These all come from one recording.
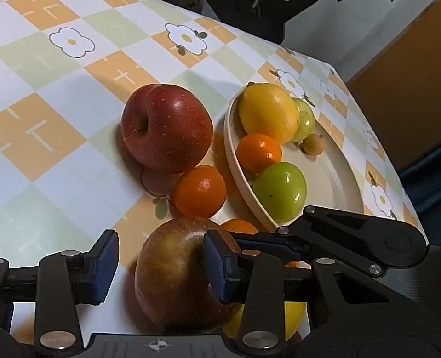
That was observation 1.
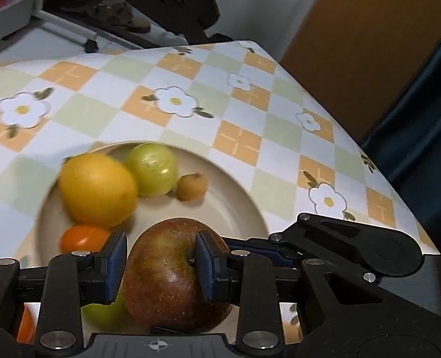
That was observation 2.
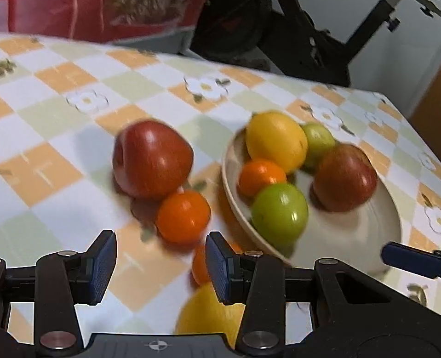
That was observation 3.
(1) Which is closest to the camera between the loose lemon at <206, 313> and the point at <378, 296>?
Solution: point at <378, 296>
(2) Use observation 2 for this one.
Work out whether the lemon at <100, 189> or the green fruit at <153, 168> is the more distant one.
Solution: green fruit
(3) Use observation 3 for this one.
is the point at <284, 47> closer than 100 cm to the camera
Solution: No
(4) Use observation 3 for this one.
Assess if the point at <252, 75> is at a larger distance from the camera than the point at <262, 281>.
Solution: Yes
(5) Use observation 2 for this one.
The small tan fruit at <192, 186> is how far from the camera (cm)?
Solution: 30.9
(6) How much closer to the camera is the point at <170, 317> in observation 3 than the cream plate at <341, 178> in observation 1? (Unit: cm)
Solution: 18.9
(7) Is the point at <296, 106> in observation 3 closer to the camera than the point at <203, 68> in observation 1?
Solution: No
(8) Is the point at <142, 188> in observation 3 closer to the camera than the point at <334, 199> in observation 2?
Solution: Yes
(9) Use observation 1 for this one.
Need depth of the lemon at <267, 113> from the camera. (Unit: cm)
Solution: 30.6
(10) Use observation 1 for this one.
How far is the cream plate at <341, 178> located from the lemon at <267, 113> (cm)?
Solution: 15.2
